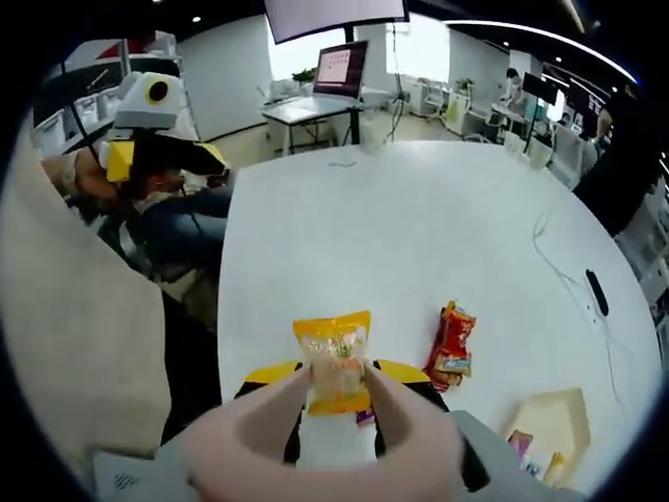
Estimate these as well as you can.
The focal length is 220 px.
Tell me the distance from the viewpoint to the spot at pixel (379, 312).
Around 10.1 inches
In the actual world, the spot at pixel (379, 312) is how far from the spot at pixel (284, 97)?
Around 80.5 inches
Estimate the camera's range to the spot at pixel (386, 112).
Around 145.2 inches
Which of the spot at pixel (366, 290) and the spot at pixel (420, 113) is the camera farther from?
The spot at pixel (420, 113)
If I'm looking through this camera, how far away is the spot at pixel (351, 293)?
Around 10.9 inches
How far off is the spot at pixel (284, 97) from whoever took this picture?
Around 61.0 inches
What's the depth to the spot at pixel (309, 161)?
Around 21.1 inches
